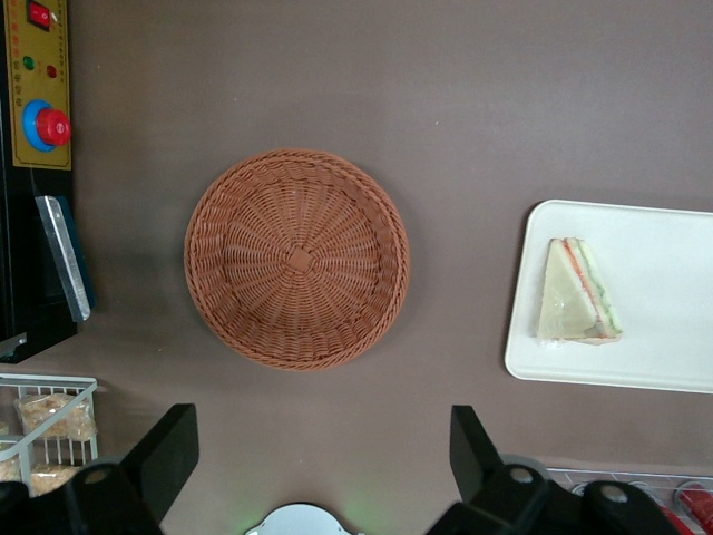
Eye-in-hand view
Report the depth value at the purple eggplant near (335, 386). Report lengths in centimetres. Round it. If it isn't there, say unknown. unknown
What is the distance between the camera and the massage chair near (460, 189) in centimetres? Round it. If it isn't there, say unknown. unknown
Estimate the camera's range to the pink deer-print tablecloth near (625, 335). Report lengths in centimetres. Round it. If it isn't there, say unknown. unknown
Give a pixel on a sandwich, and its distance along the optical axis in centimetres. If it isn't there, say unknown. (579, 293), 61cm
